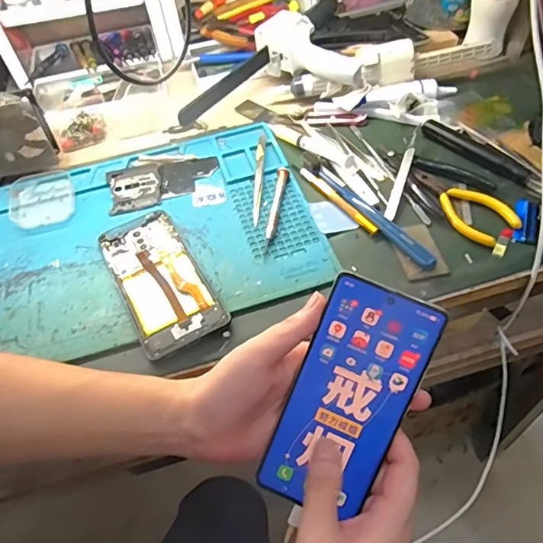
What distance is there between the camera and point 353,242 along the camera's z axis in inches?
16.89

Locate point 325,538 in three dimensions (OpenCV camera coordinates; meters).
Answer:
(0.031, 0.152, 0.264)

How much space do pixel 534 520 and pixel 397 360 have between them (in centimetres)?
92.4

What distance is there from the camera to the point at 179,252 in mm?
426

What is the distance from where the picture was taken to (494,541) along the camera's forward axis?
94.1cm

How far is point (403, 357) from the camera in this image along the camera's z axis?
29.6 centimetres

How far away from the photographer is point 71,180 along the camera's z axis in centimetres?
50.3

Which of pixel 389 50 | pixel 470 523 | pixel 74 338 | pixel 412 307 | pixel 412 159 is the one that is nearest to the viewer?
pixel 412 307

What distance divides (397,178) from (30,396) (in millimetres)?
370

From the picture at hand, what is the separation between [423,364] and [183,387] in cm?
15.8

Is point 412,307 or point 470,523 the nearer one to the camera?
point 412,307

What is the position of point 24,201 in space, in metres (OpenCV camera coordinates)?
(-0.263, -0.074, 0.492)

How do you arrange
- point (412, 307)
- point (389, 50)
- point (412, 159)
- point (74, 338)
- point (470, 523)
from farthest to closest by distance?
point (470, 523) → point (389, 50) → point (412, 159) → point (74, 338) → point (412, 307)

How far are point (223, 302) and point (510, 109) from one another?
383mm

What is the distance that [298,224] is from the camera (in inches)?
17.53

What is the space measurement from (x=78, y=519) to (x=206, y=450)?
35.16 inches

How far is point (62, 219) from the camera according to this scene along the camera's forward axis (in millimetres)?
479

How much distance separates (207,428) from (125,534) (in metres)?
0.880

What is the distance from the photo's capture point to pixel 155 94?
1.996 ft

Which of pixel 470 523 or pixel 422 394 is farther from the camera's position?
pixel 470 523

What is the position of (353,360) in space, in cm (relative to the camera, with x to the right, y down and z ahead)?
(5.4, 5.8, 30.3)

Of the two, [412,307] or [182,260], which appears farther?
[182,260]

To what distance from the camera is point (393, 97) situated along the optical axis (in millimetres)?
531
